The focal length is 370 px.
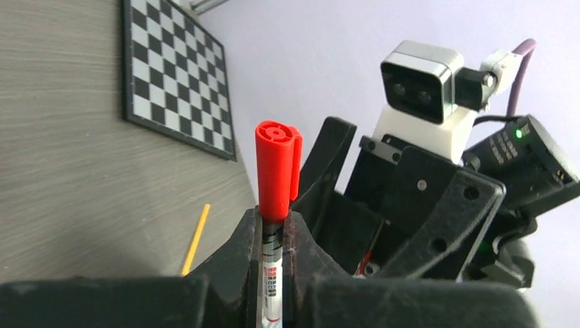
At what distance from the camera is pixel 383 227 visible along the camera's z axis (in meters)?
0.24

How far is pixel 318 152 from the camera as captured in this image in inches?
9.73

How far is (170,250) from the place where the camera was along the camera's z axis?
60.4 centimetres

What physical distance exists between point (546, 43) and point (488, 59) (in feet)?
2.03

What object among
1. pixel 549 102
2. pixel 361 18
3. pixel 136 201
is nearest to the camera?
pixel 136 201

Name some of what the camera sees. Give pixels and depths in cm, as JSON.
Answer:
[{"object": "red cap", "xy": [276, 167], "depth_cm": 11.4}]

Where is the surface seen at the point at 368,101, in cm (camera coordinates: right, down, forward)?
(17.4, -13.9, 82.7)

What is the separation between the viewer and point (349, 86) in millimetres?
836

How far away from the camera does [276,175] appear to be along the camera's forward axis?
116 millimetres

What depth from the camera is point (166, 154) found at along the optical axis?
0.66 meters

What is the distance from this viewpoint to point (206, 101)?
787mm

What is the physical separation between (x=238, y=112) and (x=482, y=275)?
73.3 centimetres

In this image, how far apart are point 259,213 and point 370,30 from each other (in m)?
0.76

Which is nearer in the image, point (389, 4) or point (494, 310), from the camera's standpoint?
point (494, 310)

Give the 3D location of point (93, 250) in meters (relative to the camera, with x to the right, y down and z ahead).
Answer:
(-0.262, 0.115, 0.474)

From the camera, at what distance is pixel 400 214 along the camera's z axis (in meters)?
0.23

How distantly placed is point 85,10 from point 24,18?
0.11 meters

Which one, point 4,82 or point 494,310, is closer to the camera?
point 494,310
